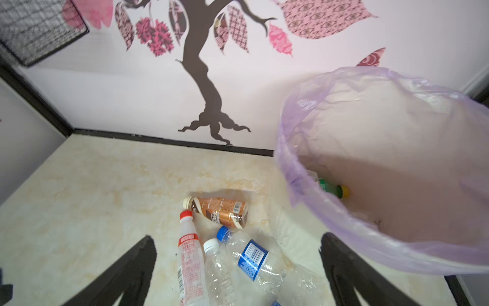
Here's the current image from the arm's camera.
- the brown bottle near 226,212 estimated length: 16.7 cm
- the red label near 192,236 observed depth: 37.6 cm
